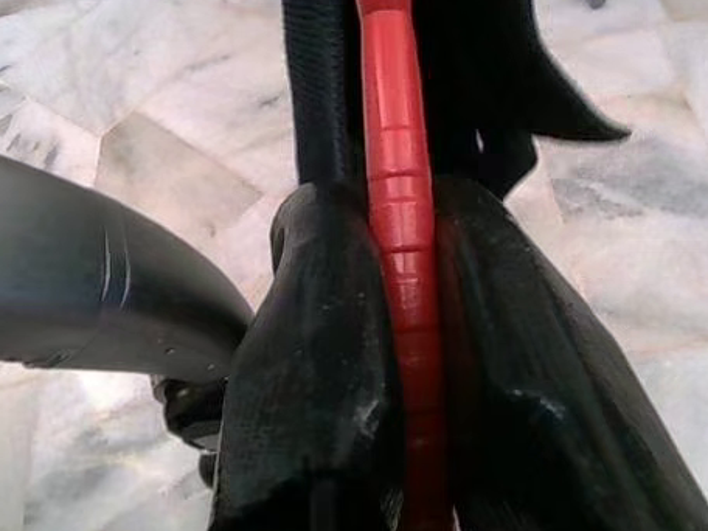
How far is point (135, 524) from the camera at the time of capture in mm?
775

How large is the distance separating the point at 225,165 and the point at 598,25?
689 millimetres

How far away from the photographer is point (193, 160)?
3.382 feet

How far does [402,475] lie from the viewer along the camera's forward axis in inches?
2.44

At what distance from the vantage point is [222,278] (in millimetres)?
388

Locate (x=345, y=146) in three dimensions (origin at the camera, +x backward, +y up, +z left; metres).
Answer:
(-0.100, 0.019, 0.001)

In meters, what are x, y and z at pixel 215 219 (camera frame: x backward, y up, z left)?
(-0.967, 0.072, 0.218)

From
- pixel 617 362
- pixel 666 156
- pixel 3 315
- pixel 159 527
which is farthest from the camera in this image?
pixel 666 156

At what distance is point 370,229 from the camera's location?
0.076m

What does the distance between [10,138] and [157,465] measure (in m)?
0.680

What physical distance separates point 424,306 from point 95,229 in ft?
0.849

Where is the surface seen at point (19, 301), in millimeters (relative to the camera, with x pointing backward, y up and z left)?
(-257, -15, 141)

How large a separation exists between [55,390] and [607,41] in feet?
3.410

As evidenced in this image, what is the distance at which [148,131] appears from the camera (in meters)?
1.074

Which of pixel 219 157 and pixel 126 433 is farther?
pixel 219 157

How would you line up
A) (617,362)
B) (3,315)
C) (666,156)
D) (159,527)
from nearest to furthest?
(617,362) → (3,315) → (159,527) → (666,156)

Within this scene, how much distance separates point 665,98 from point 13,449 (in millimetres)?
1097

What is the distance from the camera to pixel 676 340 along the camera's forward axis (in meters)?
0.818

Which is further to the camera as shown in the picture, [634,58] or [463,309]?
[634,58]

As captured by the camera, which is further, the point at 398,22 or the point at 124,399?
the point at 124,399

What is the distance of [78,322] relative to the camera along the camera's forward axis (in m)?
0.285

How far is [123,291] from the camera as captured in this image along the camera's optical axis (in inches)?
11.83
